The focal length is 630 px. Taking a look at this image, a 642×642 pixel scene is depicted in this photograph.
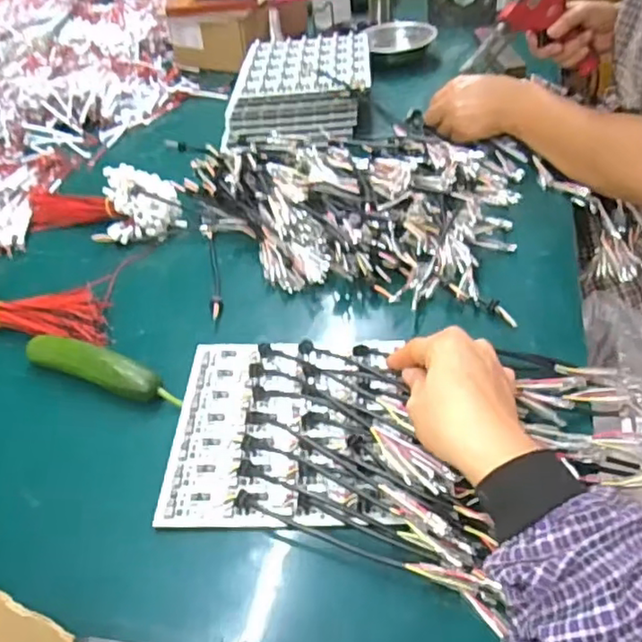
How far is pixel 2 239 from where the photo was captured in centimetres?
71.4

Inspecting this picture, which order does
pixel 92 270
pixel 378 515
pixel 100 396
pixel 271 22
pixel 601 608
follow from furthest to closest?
pixel 271 22 > pixel 92 270 > pixel 100 396 > pixel 378 515 > pixel 601 608

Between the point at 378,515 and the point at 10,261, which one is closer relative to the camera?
the point at 378,515

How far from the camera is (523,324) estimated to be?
549 millimetres

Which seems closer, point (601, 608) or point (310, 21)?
point (601, 608)

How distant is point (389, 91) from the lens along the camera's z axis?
93.1cm

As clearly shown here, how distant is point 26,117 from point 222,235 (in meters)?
0.452

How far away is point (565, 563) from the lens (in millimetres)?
305

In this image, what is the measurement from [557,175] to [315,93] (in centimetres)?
31.6

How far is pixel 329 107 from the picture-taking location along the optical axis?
81.8cm

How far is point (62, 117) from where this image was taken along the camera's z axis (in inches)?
36.16

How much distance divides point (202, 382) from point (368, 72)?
19.72 inches

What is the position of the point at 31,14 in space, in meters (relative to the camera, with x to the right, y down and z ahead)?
(-0.510, -0.540, 1.116)

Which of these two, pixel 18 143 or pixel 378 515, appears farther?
pixel 18 143

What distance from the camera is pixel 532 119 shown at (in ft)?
2.342

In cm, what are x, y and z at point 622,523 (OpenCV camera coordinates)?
(15.1, 10.1, 31.7)

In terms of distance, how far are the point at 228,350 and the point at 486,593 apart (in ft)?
0.935

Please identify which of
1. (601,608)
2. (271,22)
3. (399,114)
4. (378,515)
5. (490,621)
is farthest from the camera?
(271,22)

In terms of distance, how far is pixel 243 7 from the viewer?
3.273ft

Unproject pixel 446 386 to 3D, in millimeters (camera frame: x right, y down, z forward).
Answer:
(79, 42, 402)

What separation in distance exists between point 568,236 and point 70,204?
0.568 m

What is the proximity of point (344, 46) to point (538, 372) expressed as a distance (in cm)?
60.2

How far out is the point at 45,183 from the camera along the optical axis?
2.644 ft
